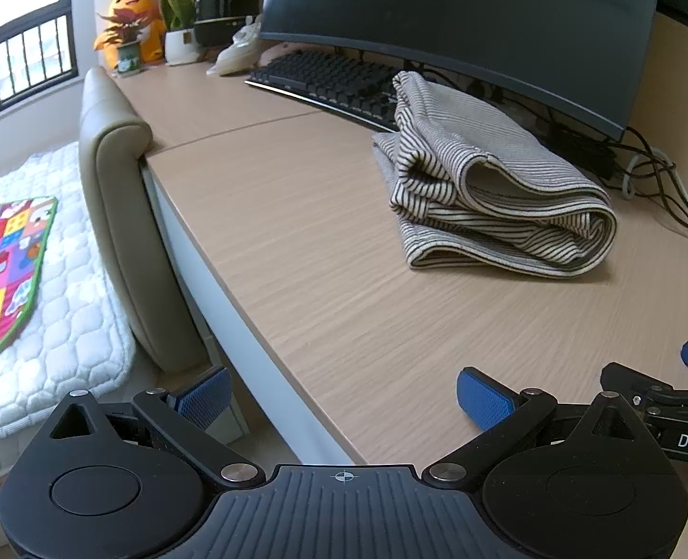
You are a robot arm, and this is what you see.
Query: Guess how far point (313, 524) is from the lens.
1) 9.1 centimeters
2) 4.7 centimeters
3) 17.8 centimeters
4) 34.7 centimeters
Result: 2
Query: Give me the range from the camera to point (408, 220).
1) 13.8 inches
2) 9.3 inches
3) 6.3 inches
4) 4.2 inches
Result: 2
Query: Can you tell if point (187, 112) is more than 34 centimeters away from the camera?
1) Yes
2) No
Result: 1
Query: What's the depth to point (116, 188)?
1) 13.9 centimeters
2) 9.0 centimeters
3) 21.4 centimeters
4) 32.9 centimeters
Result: 4
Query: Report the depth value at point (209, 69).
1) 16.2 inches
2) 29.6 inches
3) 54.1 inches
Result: 2
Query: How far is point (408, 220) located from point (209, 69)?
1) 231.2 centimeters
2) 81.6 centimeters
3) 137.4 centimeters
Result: 2
